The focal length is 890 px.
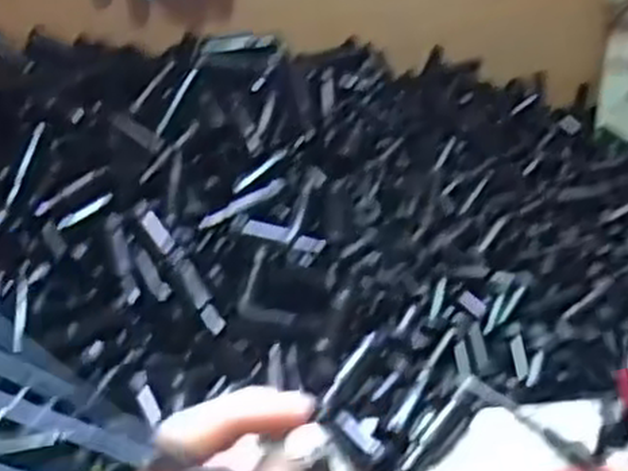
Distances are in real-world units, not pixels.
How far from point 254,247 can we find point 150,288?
7.8 centimetres

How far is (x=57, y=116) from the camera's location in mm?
692

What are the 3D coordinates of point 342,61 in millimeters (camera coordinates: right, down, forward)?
(24, -150, 770)

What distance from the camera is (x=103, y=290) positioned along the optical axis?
0.602m

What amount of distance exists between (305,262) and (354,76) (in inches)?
8.42

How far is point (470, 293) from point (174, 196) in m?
0.227

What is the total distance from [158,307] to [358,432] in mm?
155

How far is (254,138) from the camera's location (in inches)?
27.20

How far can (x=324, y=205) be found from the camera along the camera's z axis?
65.5cm

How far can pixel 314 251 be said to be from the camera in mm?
625

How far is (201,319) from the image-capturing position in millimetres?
598

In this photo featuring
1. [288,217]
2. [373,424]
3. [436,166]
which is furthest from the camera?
[436,166]

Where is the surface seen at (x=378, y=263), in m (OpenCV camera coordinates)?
(0.046, 0.020, 0.647)

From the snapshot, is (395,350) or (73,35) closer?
(395,350)

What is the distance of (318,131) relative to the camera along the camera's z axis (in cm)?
72.0

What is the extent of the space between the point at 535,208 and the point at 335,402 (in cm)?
25.9

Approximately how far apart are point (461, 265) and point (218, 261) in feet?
0.589

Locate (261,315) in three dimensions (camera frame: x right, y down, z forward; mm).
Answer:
(-37, 55, 612)

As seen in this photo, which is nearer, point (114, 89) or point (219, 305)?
point (219, 305)

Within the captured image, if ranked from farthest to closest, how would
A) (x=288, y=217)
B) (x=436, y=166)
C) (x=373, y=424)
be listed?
(x=436, y=166) → (x=288, y=217) → (x=373, y=424)

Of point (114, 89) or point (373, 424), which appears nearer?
point (373, 424)

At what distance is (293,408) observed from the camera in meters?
0.273

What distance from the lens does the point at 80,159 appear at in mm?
656
